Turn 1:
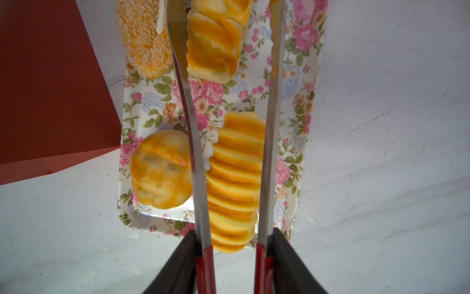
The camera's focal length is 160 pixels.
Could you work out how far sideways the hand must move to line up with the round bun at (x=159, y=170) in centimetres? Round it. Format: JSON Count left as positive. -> {"left_cm": 7}
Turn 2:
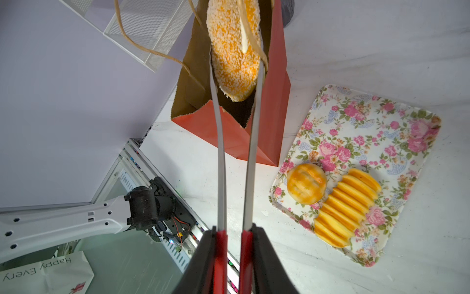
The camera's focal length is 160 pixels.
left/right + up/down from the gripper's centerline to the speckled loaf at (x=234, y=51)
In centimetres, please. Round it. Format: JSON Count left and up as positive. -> {"left_cm": 0, "up_cm": 9}
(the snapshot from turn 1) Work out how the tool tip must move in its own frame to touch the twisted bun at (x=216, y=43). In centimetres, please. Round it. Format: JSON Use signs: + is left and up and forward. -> {"left_cm": 2, "up_cm": 10, "forward_cm": 11}
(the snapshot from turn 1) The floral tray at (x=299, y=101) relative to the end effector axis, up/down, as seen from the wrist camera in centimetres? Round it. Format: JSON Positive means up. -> {"up_cm": 4}
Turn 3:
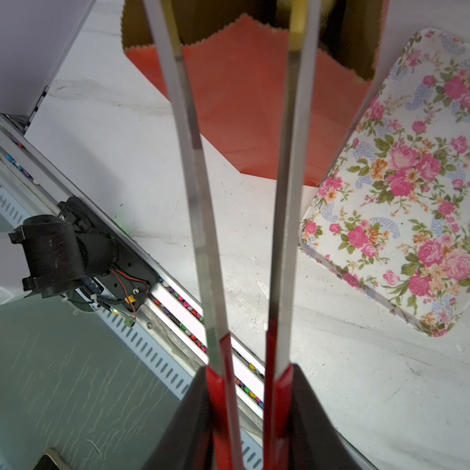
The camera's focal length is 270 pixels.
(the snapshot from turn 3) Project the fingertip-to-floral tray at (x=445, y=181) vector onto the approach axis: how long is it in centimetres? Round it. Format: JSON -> {"result_cm": 26}
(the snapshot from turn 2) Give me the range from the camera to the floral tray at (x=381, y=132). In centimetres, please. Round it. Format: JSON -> {"result_cm": 34}
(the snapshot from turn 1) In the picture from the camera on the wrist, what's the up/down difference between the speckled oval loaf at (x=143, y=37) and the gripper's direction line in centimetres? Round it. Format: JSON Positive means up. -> {"up_cm": 10}
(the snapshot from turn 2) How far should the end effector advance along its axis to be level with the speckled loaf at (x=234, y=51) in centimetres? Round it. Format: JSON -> {"result_cm": 9}
